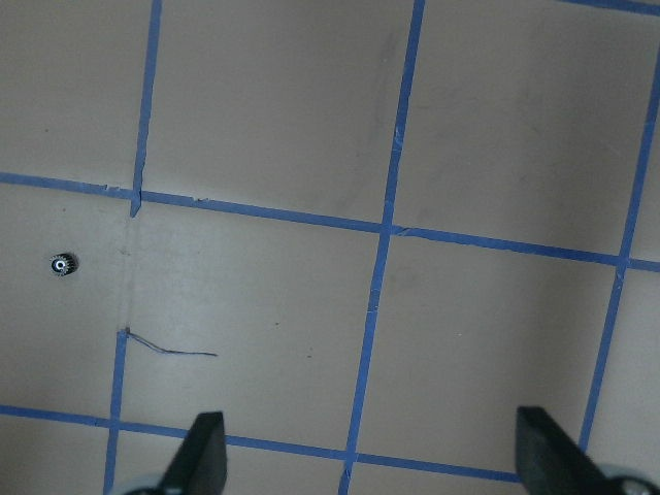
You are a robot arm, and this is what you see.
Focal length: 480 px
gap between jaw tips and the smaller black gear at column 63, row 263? 41.6 cm
